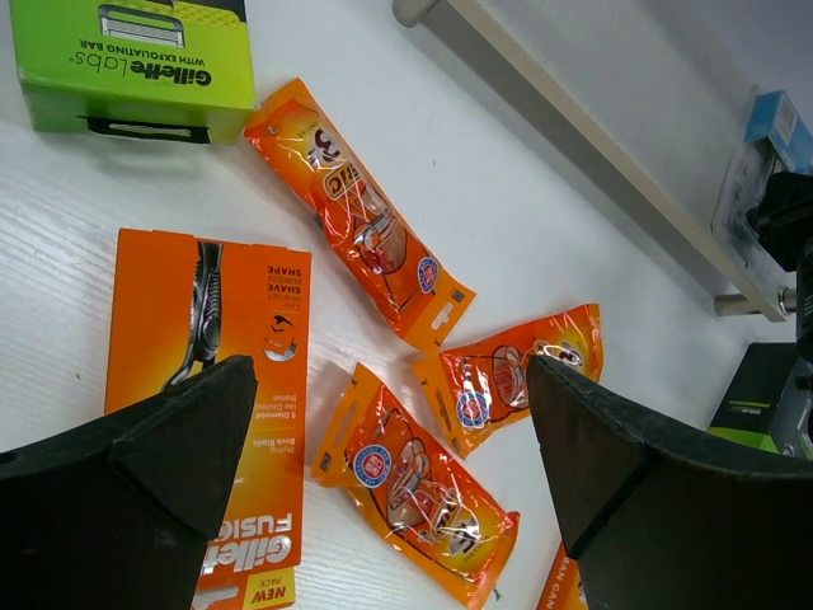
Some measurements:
Operator: pos of the orange foil packet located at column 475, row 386 relative to cam, x right, y up, z backward, in meters
Robot: [0.046, -0.052, -0.350]
